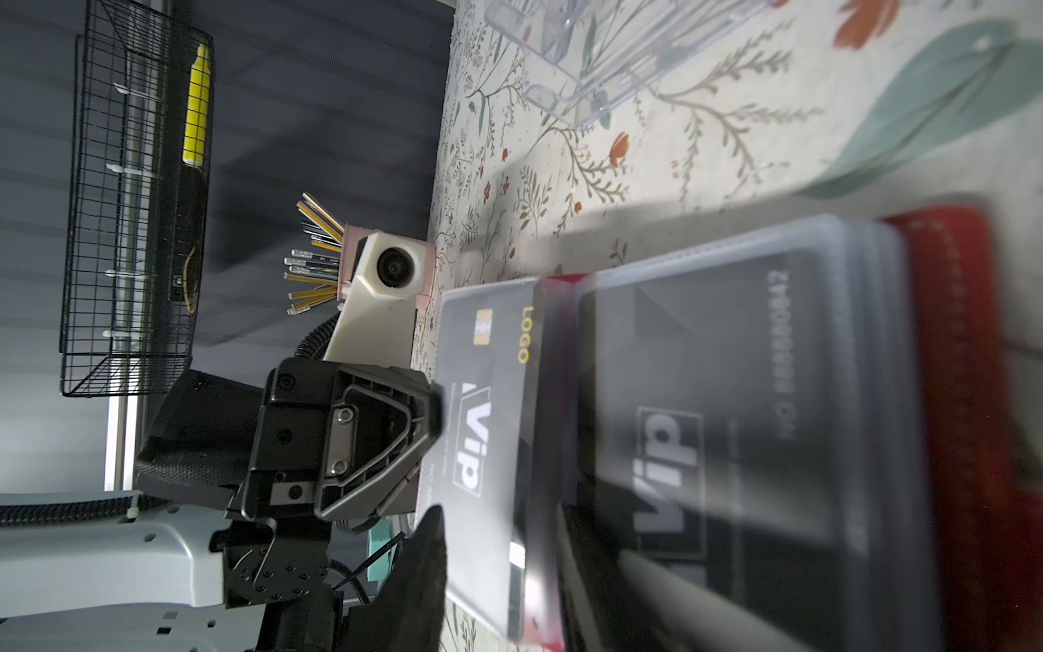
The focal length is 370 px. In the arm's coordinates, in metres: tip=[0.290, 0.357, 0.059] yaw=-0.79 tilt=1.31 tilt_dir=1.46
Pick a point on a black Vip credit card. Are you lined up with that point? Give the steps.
Black Vip credit card: pixel (708, 408)
Where the gripper would land, going straight down: (508, 529)
Error right in the picture ≈ 0.052 m
Error up in the picture ≈ 0.022 m
Picture right, in the arm's axes = (cos(yaw), sin(yaw)) = (cos(-0.79), sin(-0.79)) = (0.704, -0.710)
Picture up, in the arm's axes = (-sin(yaw), cos(yaw)) = (0.710, 0.704)
Move = error right × picture right + error up × picture up = 0.052 × (0.704, -0.710) + 0.022 × (0.710, 0.704) = (0.052, -0.021) m
Target = tip + move = (0.290, 0.357) + (0.052, -0.021) = (0.342, 0.336) m
Distance to move = √(0.052² + (-0.021)²) = 0.056 m
Lined up (within 0.02 m)? 0.056 ≥ 0.02, so no
